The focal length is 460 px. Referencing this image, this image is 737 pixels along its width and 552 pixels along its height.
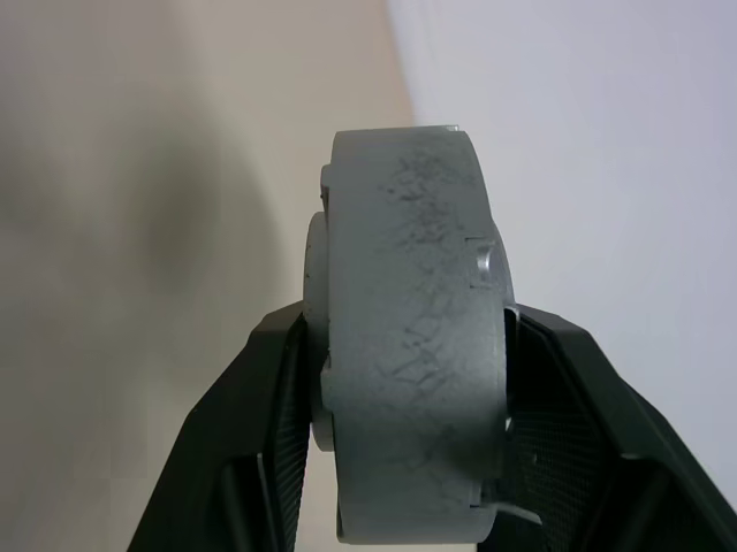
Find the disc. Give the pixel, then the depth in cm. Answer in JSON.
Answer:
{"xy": [408, 358], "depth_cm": 7.1}

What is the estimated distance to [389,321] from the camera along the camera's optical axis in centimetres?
7.2

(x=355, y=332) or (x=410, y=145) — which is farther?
(x=410, y=145)

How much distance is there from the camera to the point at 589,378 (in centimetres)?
6.6

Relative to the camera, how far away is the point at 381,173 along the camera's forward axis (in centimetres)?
8.7

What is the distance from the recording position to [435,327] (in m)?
0.071

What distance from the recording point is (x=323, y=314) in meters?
0.081

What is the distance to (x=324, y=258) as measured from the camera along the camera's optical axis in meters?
0.085

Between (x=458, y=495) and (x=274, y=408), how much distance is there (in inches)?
1.44

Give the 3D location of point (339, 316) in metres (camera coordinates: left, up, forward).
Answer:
(0.004, -0.006, 0.072)

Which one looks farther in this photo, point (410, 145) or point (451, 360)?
point (410, 145)

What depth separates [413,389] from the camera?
0.232 ft

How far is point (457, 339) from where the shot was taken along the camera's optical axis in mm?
71

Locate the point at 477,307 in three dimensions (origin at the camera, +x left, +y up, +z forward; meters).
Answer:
(-0.017, -0.005, 0.072)
